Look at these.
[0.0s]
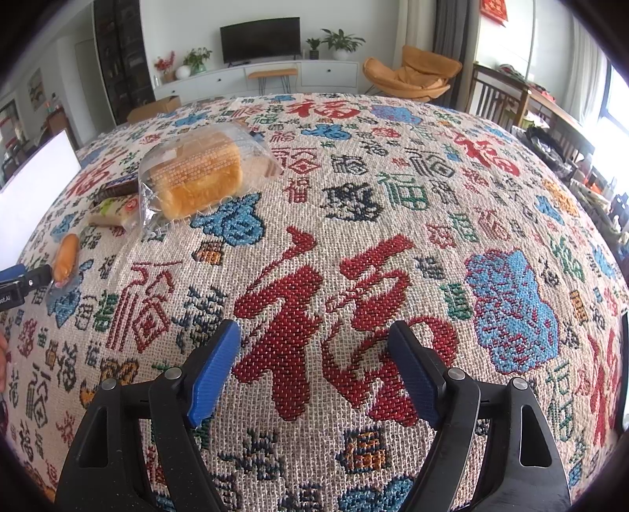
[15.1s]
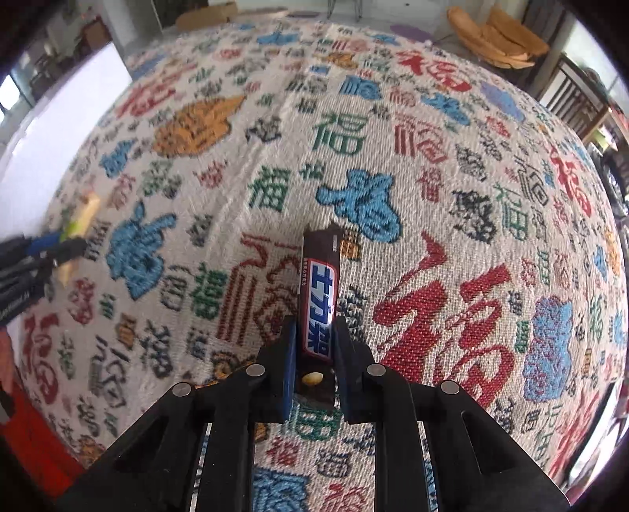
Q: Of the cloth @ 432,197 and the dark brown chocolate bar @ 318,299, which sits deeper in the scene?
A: the cloth
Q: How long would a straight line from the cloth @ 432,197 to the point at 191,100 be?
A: 27.1 cm
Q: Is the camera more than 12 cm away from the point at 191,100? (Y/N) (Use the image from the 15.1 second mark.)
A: Y
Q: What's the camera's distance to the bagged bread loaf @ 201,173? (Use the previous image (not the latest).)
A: 14.9 cm
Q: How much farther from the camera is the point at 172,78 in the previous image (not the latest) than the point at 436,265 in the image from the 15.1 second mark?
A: 176.8 cm
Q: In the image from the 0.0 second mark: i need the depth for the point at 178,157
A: 14.4 cm
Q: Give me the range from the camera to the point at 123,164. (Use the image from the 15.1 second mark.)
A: 18.3 cm
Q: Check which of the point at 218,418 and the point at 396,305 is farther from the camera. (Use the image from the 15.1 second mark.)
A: the point at 396,305
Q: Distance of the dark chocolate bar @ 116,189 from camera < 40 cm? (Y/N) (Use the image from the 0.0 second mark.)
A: Y
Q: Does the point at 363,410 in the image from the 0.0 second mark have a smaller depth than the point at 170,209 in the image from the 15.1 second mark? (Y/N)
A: Y
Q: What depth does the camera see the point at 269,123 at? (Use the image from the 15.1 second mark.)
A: 18.7 cm
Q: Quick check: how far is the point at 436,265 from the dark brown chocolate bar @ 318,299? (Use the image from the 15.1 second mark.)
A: 8.8 cm
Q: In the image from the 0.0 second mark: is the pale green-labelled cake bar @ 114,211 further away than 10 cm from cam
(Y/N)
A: Y
